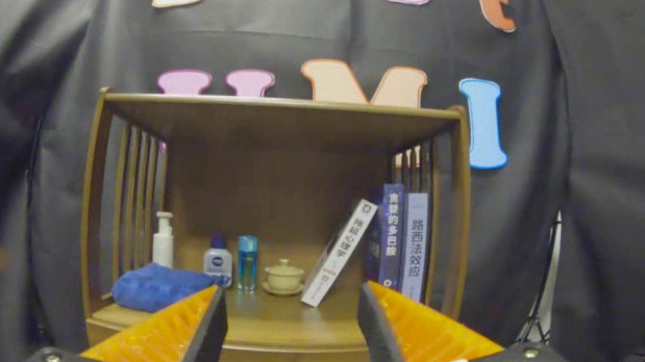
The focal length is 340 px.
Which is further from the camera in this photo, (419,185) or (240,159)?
(240,159)

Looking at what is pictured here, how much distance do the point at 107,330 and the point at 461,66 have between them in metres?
1.155

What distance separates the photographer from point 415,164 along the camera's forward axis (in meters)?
0.668

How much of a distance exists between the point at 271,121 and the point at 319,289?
13.92 inches

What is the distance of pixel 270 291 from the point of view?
0.656 meters

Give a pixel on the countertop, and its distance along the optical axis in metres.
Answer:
[287,327], 0.492 metres

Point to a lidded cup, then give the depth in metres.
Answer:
(283, 277), 0.654 metres

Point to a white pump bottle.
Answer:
(163, 240)

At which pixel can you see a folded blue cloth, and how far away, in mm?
(162, 285), 477 mm

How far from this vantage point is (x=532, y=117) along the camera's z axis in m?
0.993

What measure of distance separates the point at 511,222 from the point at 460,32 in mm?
722

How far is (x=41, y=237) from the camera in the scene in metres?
0.607

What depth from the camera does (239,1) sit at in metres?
0.861

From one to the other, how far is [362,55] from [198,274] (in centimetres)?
76.2

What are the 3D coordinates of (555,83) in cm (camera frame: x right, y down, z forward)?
(91.5, -40.6, 104.3)

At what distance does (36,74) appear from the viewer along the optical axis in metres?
0.566

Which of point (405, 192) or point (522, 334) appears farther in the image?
point (522, 334)

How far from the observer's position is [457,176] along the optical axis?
489 mm

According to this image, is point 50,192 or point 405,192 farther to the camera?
point 50,192

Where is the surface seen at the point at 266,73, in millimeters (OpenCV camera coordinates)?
(-144, -322, 840)

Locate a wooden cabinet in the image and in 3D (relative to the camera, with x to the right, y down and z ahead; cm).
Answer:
(276,228), at (-10.3, 12.5, 76.9)

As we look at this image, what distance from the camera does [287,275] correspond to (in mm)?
653
